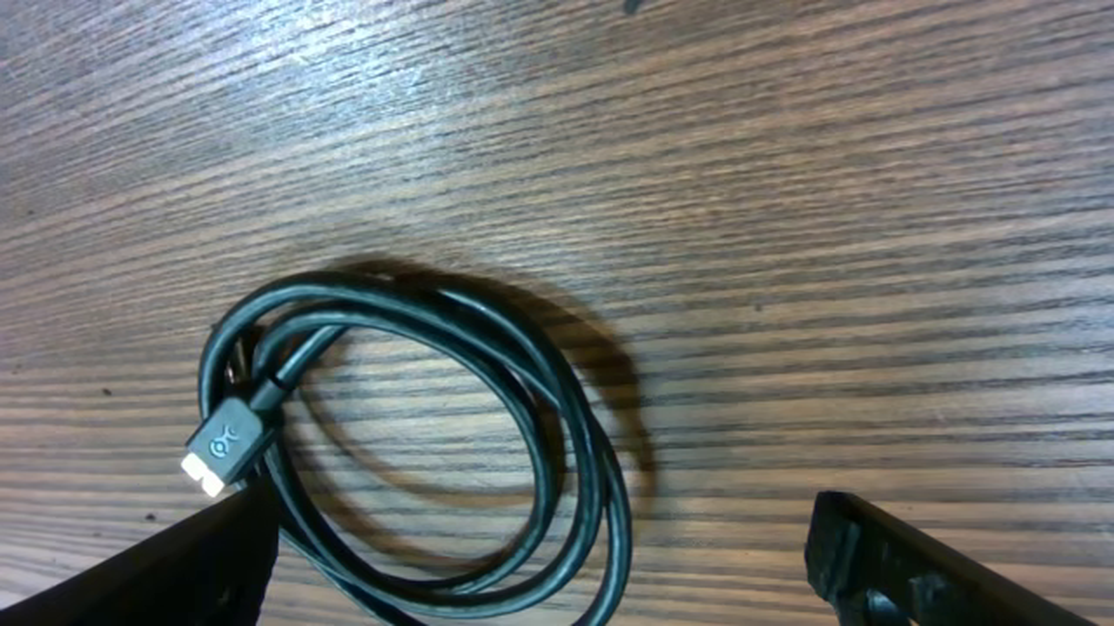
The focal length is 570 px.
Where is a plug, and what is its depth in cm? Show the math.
Position in the image: (227, 446)
Edges: (200, 425), (247, 466)
Span in the image = sqrt((247 - 200)**2 + (466 - 425)**2) = 62 px
True span ~ 1.5 cm
Distance = focal length * true span / span in the image = 570 * 1.5 / 62 = 13.8 cm
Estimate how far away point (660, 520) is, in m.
0.137
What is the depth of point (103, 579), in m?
0.062
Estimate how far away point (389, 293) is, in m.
0.116
